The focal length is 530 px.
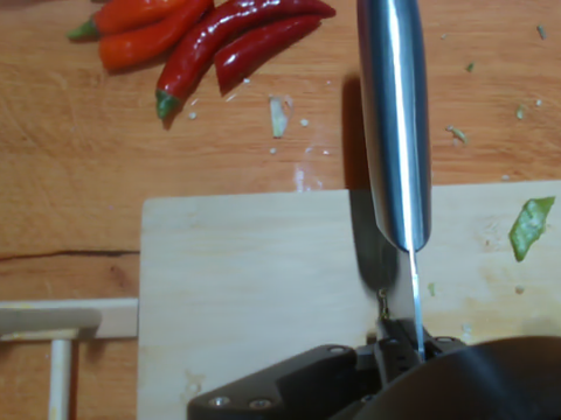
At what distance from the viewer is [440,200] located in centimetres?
26.3

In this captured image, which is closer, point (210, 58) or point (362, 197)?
point (362, 197)

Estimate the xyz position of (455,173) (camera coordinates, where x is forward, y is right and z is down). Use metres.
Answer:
(0.283, 0.095, -0.020)

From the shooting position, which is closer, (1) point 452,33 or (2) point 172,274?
(2) point 172,274

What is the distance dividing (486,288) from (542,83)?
12.6 cm

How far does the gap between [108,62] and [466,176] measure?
206 mm

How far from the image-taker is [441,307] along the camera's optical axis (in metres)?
0.25

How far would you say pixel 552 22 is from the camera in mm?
298

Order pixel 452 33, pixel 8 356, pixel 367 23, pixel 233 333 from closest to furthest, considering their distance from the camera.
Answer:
pixel 367 23, pixel 233 333, pixel 8 356, pixel 452 33

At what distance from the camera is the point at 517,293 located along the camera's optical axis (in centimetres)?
25.0

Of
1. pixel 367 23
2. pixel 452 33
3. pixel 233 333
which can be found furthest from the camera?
pixel 452 33

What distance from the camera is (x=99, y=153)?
29.9 cm

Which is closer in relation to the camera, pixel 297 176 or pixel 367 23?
pixel 367 23

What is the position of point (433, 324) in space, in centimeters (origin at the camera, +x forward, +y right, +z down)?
(25.0, 7.3, 5.5)

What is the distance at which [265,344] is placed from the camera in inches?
9.99

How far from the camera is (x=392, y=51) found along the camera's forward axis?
16.7 cm

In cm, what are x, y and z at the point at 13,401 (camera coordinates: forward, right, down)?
(27.3, -13.3, 9.6)

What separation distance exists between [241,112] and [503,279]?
0.16 m

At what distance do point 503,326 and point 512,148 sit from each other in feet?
0.32

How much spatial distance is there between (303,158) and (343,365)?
17.3cm

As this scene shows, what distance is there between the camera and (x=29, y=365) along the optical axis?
0.28m

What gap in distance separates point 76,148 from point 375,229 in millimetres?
171

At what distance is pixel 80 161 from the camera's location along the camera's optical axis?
0.982ft
